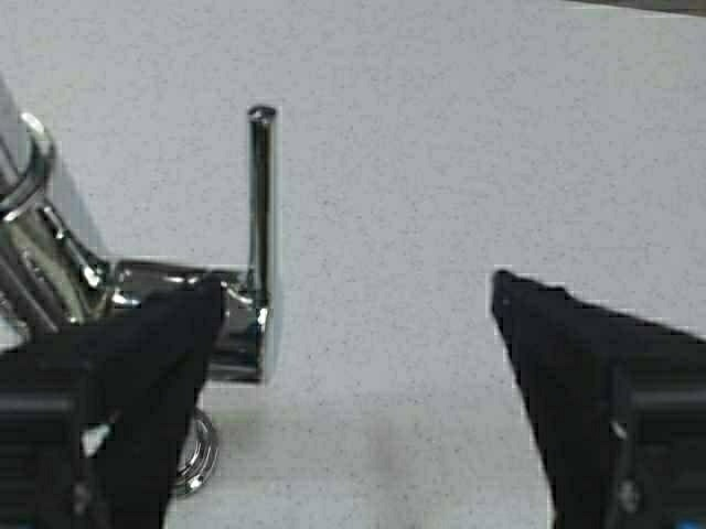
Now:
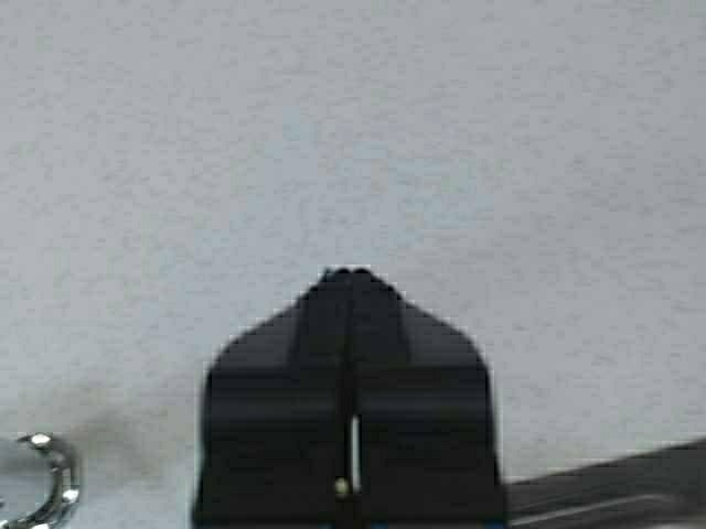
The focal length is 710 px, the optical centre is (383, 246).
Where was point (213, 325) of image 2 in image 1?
[397, 367]
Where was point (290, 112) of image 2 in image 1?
[512, 211]
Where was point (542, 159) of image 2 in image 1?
out of view
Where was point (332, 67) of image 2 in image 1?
[558, 187]
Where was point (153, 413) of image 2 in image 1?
[323, 423]
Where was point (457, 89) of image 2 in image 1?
[662, 252]
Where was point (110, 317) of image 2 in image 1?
[306, 322]
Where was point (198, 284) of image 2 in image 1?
[392, 326]
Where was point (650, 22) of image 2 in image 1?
out of view
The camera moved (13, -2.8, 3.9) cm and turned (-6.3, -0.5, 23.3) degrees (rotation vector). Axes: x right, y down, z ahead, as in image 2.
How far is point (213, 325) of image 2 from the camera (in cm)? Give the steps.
Same point in image 1: (397, 367)
Lens distortion: small
With the camera's turn undone = (397, 367) rotated by (6.3, 0.5, -23.3) degrees = (433, 274)
Shift in x = 433 − 213 = 220 px
Pixels from centre = 433 − 383 = 50 px
Depth = (focal length × move right − pixels from centre × move ahead) ÷ shift = (710 × 13 − 50 × 3.9) ÷ 220 = (9230 − 195) ÷ 220 = 9035 ÷ 220 = 41.1 cm
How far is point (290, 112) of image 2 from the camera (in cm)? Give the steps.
Same point in image 1: (512, 211)
Lens distortion: small
With the camera's turn undone = (512, 211) rotated by (6.3, 0.5, -23.3) degrees = (480, 83)
Shift in x = 480 − 290 = 190 px
Pixels from centre = 480 − 383 = 97 px
Depth = (focal length × move right − pixels from centre × move ahead) ÷ shift = (710 × 13 − 97 × 3.9) ÷ 190 = (9230 − 378.3) ÷ 190 = 8851.7 ÷ 190 = 46.6 cm
